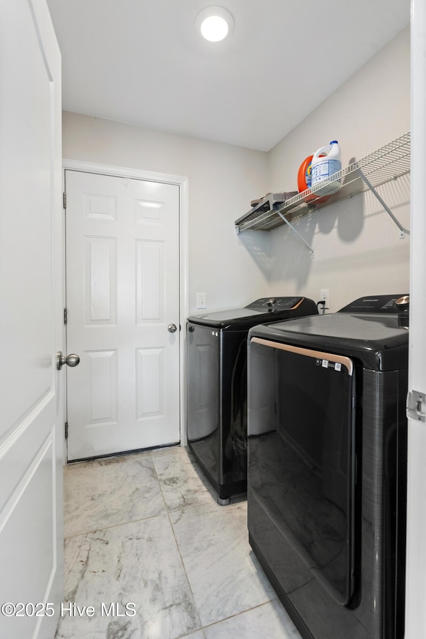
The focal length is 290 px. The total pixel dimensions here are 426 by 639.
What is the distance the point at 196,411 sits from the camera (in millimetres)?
1987

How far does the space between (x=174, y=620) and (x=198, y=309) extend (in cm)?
173

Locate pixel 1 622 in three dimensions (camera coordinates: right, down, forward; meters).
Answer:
(-0.41, 0.58, 0.56)

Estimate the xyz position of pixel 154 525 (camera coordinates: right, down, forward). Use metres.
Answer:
(-0.30, 1.04, 1.47)

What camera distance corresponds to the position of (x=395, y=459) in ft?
2.28

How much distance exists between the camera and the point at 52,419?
0.94m

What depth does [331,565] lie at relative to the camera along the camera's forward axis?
2.60 feet

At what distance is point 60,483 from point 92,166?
1963mm

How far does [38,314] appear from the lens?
801 millimetres

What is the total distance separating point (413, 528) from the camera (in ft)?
1.82

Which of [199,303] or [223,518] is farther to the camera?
[199,303]

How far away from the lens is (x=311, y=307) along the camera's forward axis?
1.88m

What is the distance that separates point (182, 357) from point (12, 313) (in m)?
1.75

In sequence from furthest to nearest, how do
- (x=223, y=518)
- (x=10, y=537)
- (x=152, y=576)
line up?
1. (x=223, y=518)
2. (x=152, y=576)
3. (x=10, y=537)

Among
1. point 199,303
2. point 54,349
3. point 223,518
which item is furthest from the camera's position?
point 199,303

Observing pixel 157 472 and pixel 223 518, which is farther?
pixel 157 472

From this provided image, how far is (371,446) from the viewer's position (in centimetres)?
69

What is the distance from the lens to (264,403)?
1.11 m

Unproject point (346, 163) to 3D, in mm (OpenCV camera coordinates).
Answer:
(778, -910, 1690)

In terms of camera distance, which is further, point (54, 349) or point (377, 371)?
point (54, 349)

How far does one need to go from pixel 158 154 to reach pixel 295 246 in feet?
4.10

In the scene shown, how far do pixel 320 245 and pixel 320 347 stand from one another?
4.26 ft

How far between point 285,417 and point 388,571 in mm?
433
